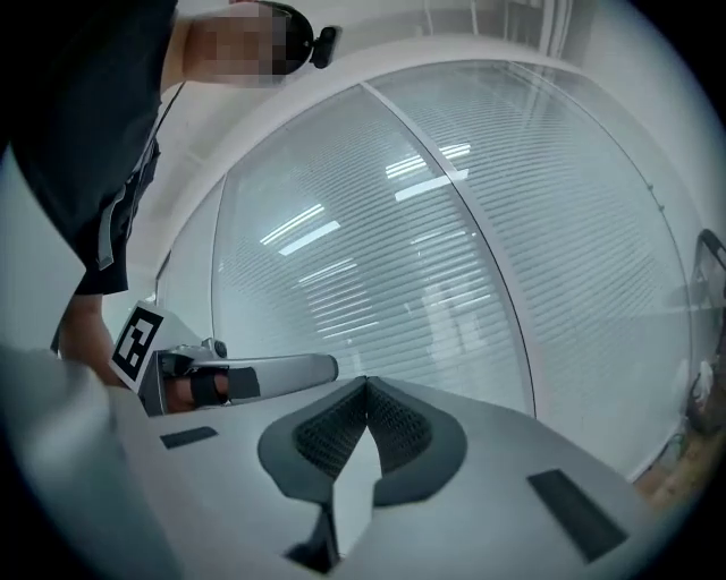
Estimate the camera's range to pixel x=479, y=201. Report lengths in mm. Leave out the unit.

370

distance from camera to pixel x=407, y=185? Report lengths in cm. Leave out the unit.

44.1

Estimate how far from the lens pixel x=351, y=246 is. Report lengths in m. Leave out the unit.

0.468

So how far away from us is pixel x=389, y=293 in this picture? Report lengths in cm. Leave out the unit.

41.6

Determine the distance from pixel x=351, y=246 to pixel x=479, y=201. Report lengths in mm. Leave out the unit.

368

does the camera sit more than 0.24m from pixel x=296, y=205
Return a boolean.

true

